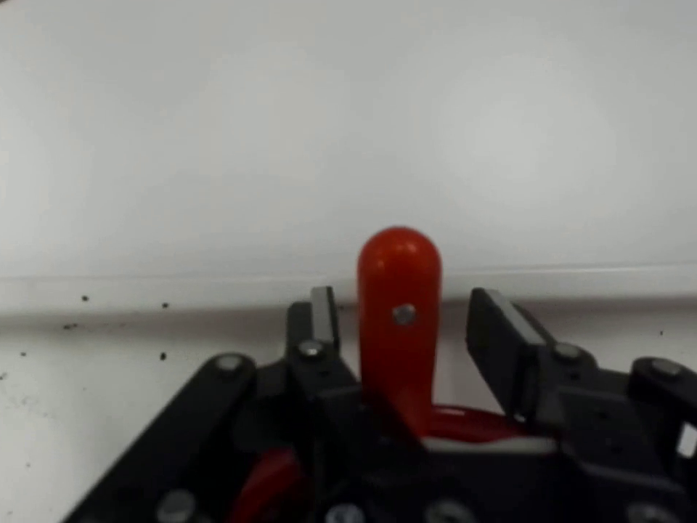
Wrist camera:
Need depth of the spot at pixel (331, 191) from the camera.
20.5 centimetres
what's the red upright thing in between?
the two black gripper fingers
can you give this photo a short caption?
robot gripper around a red object
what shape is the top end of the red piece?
it's smoothly rounded, like a dome.
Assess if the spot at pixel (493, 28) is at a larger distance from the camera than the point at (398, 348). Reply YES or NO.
YES
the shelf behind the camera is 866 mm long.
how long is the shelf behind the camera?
866 mm
